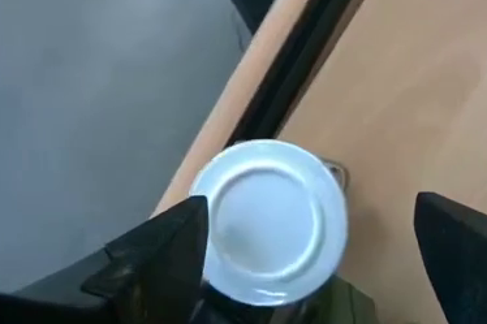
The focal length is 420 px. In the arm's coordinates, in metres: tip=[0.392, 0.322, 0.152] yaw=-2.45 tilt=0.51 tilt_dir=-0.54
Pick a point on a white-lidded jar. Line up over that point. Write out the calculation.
White-lidded jar: pixel (271, 223)
Spot straight below the gripper: (314, 210)
Error right in the image ~ -0.011 m
Error up in the image ~ -0.004 m
Image right, in the arm's axes = (cos(yaw), sin(yaw)) = (cos(-2.45), sin(-2.45)) = (-0.770, -0.638)
Image up, in the arm's axes = (-sin(yaw), cos(yaw)) = (0.638, -0.770)
Move = error right * image right + error up * image up = -0.011 * (-0.770, -0.638) + (-0.004) * (0.638, -0.770) = (0.006, 0.010) m
Target = tip + move = (0.392, 0.322) + (0.006, 0.010) = (0.398, 0.332) m
Distance to move = sqrt(0.006**2 + 0.010**2) = 0.012 m
Lined up already (within 0.02 m)? 0.012 < 0.02, so yes
